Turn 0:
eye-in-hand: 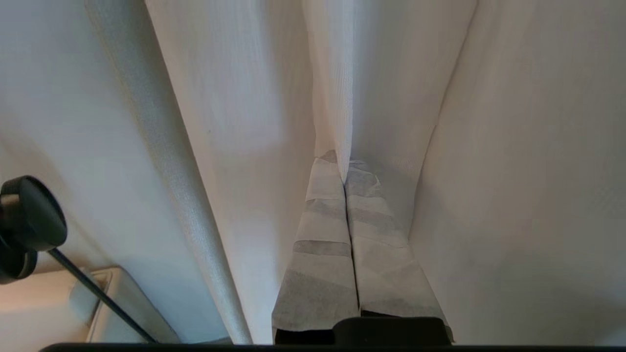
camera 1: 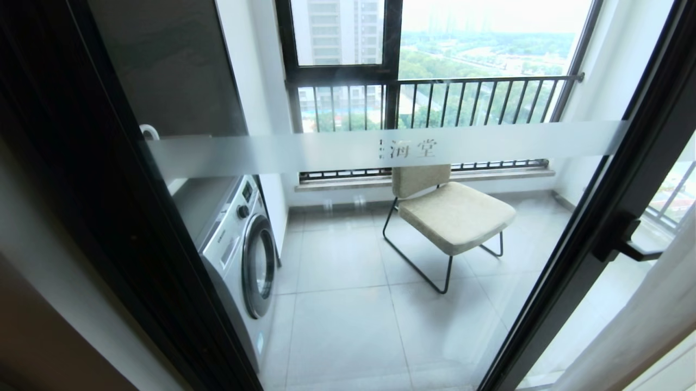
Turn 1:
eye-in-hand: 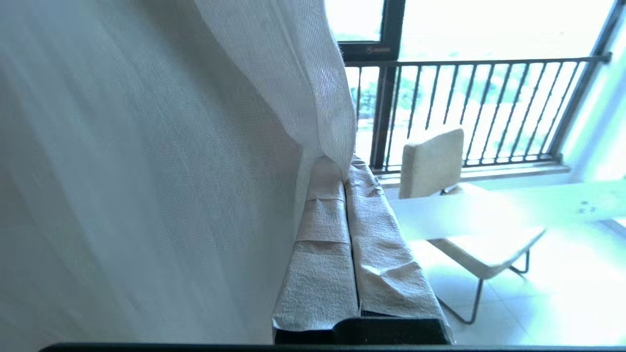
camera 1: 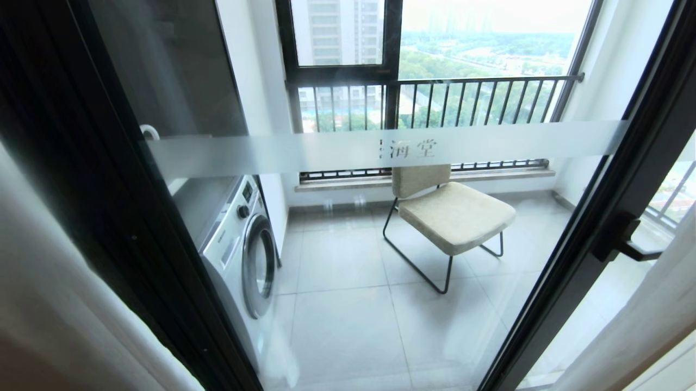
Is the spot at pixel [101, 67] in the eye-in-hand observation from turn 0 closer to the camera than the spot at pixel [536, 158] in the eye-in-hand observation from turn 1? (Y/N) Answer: Y.
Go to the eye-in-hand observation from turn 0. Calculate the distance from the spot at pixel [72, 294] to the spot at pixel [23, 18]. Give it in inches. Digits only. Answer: 20.6
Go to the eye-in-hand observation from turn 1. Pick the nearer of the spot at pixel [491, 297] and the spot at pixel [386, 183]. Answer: spot at pixel [491, 297]
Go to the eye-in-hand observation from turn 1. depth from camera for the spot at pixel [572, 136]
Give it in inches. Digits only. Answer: 94.3
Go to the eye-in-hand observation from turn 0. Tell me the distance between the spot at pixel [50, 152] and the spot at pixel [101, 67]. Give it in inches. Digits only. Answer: 8.1
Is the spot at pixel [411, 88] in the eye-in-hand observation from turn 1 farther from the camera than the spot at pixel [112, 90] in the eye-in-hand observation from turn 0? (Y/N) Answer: Y.
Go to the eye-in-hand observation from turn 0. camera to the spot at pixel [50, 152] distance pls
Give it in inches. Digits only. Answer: 23.1
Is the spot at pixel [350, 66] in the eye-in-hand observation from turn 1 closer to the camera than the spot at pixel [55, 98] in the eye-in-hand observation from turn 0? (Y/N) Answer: N.
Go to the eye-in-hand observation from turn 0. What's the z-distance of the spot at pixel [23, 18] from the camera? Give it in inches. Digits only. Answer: 18.1
